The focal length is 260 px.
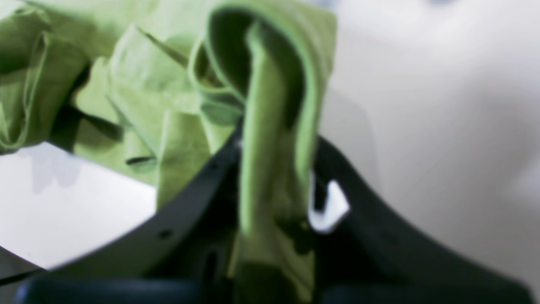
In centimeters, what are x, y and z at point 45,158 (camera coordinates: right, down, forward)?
(-18.1, 0.5, 21.2)

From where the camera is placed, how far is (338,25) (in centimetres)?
14.5

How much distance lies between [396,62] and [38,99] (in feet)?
0.762

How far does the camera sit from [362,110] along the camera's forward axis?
142 mm

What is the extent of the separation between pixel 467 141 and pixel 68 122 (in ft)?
0.841

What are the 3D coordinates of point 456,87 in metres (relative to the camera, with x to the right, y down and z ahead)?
(0.095, -0.033, 0.129)

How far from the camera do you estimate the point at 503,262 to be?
4.96 inches

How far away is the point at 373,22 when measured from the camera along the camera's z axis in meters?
0.139

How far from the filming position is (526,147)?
0.121 m

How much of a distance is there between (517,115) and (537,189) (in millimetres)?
37

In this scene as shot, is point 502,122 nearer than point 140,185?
Yes

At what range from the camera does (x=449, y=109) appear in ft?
0.427

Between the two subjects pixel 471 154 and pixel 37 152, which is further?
pixel 37 152

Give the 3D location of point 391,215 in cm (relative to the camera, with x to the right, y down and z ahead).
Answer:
(3.1, 1.6, 6.5)

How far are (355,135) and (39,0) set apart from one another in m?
0.253

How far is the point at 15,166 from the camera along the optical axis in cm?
22.2

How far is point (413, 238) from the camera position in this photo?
57 mm

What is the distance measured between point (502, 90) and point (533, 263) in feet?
0.279

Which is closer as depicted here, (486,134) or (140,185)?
(486,134)

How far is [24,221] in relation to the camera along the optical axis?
220 mm

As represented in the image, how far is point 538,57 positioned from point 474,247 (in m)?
0.097
